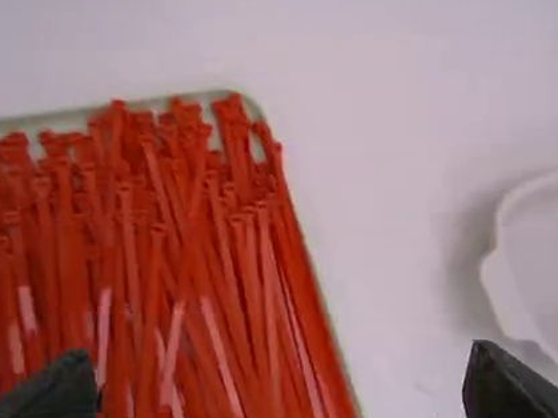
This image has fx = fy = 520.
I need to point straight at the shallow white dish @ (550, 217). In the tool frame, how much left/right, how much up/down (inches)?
Right by 8.9 inches, down by 5.6 inches.
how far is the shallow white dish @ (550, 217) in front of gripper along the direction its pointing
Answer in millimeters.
Roughly 303 millimeters.
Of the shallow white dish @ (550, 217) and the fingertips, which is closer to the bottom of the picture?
The fingertips.
